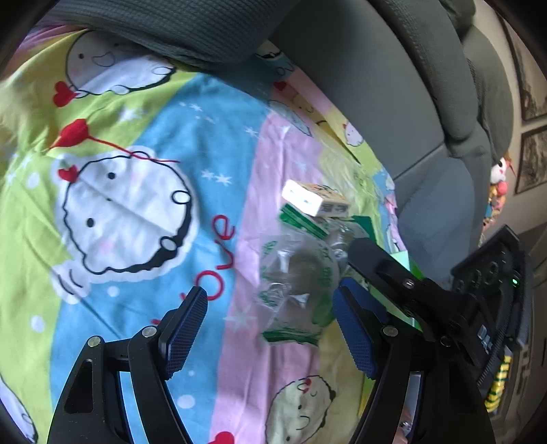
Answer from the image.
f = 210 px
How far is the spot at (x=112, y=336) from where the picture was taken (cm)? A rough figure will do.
Approx. 9 cm
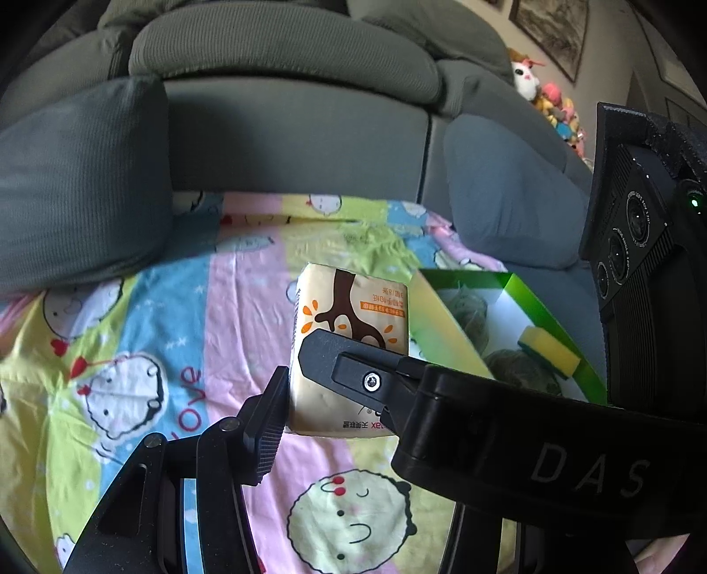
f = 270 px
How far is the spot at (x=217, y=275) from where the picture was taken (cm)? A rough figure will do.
Approx. 36 cm
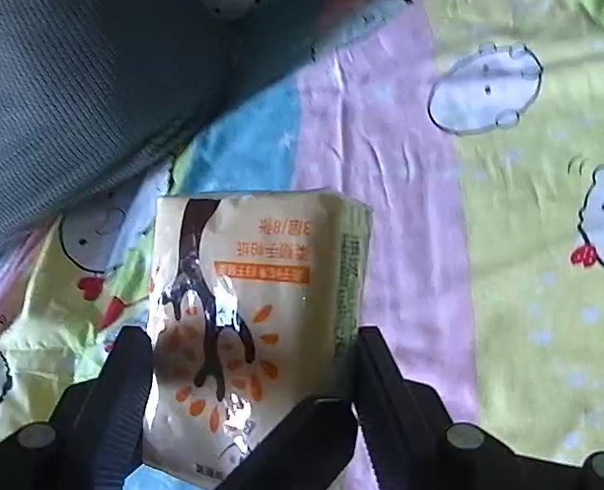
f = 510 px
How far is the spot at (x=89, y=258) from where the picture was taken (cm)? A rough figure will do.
Approx. 48 cm
